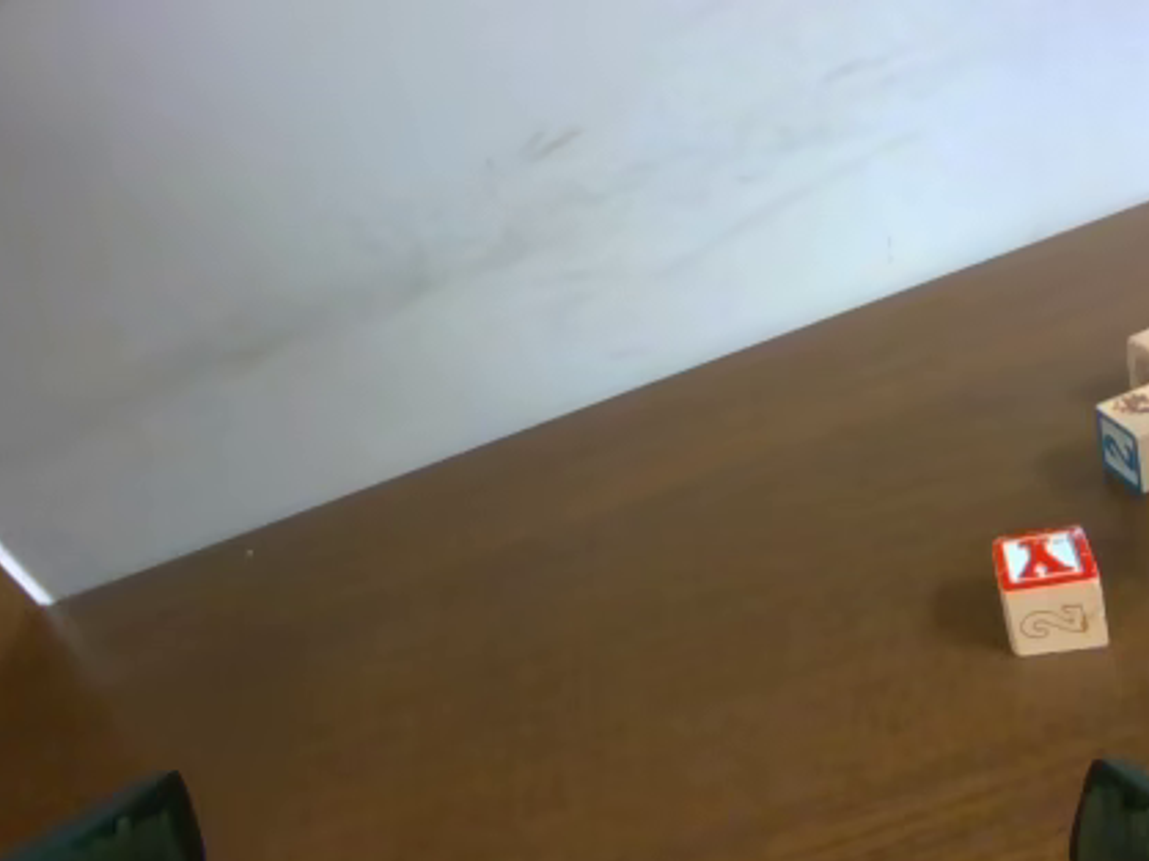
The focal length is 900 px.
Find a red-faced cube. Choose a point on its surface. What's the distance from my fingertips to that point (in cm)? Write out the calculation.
Where the fingertips would meet: pixel (633, 813), depth: about 9.5 cm
Red-faced cube: pixel (1045, 568), depth: about 30.0 cm
Forward = object depth - fingertip depth = 30.0 - 9.5 = 20.5 cm
Right of the fingertips: about 13.7 cm
Down from the fingertips: about -1.0 cm
Total distance = sqrt(forward^2 + right^2 + down^2) = sqrt(20.5^2 + 13.7^2 + (-1.0)^2) = 24.7 cm
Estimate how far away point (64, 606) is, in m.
0.70
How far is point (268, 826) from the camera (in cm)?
38.9
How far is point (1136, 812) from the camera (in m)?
0.08
